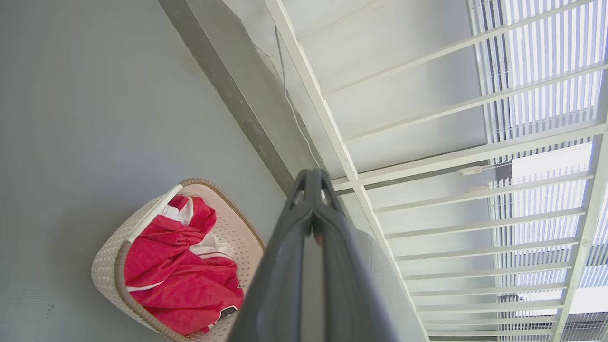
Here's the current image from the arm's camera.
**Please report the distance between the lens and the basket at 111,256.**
~29.1 cm

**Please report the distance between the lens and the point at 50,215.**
~32.1 cm

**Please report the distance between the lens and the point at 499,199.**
~93.4 cm

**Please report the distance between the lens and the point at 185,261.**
~44.2 cm

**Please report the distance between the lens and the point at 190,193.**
~43.7 cm

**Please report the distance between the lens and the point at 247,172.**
~74.5 cm

